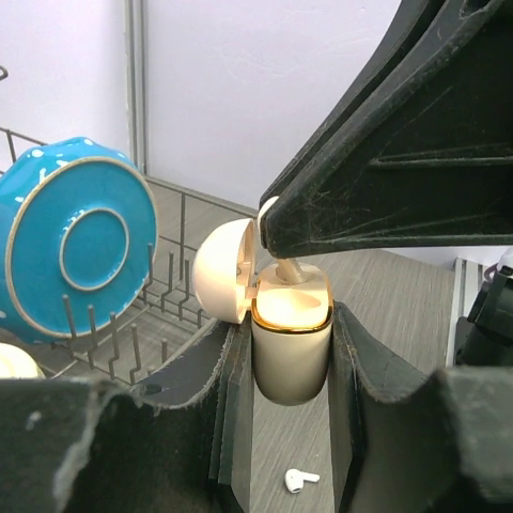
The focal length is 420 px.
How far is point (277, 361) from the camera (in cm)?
10.9
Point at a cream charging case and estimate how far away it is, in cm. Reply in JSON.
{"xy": [292, 315], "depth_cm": 11.0}
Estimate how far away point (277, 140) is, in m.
0.826
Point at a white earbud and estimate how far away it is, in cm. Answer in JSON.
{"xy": [294, 478], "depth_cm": 36.5}
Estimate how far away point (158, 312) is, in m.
0.533
